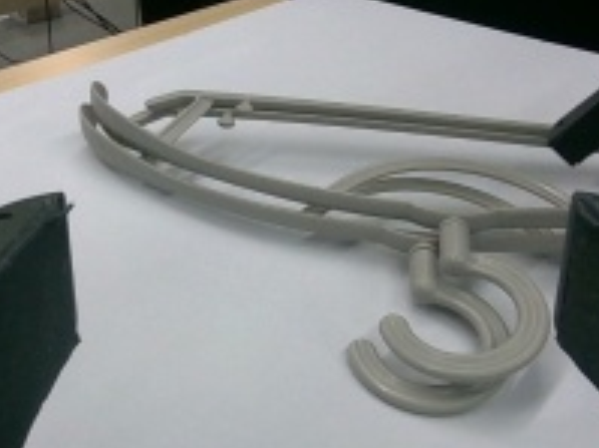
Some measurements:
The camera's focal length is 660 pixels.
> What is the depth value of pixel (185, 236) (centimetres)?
33.3 cm
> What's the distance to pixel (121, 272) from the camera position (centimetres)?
30.9 cm
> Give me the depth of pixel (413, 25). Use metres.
0.603 m
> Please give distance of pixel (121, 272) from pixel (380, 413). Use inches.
5.4 in
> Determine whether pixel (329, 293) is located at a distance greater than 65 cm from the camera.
nope
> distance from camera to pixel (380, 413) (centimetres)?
24.8 cm
